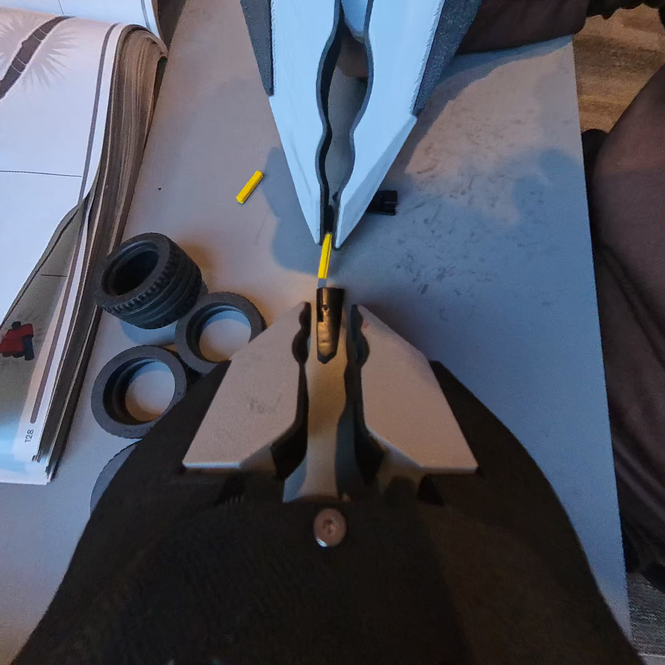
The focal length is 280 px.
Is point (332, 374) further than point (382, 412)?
Yes

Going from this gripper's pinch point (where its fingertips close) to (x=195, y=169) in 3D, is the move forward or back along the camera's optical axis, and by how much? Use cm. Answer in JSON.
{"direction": "forward", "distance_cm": 2.1}

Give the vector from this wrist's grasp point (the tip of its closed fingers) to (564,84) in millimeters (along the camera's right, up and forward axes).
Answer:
(168, 165, 50)

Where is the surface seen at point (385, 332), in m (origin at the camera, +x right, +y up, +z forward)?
(0.021, 0.000, 0.109)

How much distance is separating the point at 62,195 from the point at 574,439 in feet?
0.94

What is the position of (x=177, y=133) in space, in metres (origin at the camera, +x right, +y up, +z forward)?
(-0.099, 0.127, 0.178)

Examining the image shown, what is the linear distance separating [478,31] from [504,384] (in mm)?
241

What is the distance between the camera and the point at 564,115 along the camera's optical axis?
196 millimetres

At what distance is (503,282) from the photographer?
0.16 m

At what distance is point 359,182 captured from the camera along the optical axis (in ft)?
0.42

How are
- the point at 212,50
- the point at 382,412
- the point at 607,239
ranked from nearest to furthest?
the point at 382,412 < the point at 607,239 < the point at 212,50

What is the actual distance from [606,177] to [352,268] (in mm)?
174

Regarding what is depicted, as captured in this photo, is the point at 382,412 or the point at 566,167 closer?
the point at 382,412

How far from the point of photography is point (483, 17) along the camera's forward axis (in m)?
0.19

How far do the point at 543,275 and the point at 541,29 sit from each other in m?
0.19

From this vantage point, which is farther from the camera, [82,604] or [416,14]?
[416,14]

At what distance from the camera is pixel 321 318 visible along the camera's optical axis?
14.7 cm

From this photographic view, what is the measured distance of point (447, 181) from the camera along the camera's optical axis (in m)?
0.18

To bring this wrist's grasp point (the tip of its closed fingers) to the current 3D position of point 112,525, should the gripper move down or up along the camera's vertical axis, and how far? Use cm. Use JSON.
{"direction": "down", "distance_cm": 5.2}

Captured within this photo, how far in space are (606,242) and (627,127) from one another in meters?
0.09

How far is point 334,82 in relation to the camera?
0.19 m

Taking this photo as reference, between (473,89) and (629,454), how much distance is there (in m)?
0.26

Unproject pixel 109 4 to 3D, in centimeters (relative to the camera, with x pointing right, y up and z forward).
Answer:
(-13.8, 20.3, 17.3)

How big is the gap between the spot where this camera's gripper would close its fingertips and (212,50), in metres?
0.21

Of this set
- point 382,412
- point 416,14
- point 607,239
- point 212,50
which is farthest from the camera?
point 212,50

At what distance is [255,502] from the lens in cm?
5.6

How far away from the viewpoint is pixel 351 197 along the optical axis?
0.13 m
